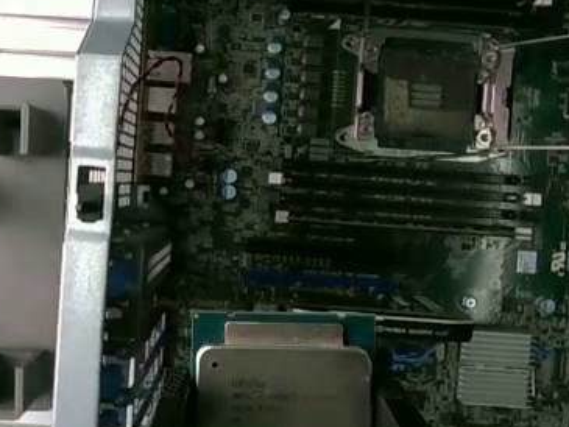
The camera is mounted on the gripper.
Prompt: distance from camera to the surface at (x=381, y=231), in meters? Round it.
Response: Around 0.37 m

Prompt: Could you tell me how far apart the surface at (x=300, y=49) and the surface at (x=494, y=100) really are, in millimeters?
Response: Around 118 mm

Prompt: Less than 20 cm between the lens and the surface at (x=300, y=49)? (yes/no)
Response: No

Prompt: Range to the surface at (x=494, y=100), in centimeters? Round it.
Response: Around 37 cm

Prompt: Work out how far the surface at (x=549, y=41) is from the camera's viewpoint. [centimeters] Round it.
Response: Around 37 cm

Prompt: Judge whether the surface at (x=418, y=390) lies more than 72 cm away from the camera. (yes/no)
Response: No

